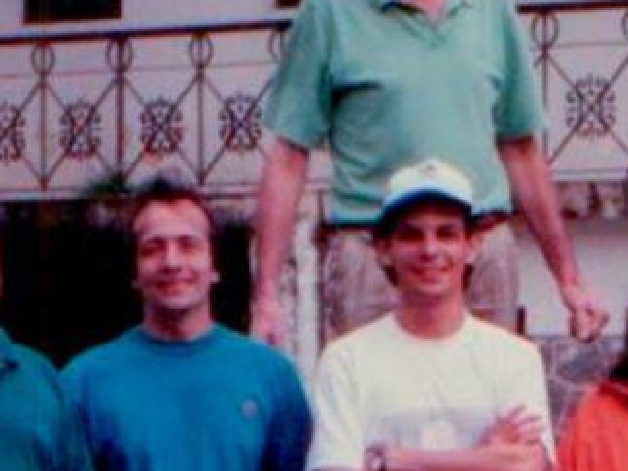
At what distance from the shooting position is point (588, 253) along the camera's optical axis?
16.8 metres

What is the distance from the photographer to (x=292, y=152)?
8.65m

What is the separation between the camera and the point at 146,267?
25.0 feet

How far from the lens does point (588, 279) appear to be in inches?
655

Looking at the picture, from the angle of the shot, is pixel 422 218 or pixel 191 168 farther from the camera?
pixel 191 168

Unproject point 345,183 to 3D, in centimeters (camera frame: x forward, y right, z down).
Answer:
(859, 9, -14)

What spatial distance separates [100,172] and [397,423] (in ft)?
37.4

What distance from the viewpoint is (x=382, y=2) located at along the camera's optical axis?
8.57m

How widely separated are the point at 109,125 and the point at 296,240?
342 cm

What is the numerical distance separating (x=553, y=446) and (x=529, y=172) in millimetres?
1325

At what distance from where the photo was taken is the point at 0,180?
63.3 feet

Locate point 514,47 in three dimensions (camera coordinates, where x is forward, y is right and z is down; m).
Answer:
(8.78, 0.56, -0.53)

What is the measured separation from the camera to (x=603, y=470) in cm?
772

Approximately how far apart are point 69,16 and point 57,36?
0.69 meters

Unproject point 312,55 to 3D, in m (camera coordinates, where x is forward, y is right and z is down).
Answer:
(8.61, -0.01, -0.50)

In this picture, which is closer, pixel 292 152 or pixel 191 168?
pixel 292 152

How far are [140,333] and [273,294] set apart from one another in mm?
765

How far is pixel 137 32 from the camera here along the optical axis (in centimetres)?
1862

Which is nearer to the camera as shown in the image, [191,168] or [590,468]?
[590,468]

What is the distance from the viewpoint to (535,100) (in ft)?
29.3

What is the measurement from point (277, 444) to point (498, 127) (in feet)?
5.08
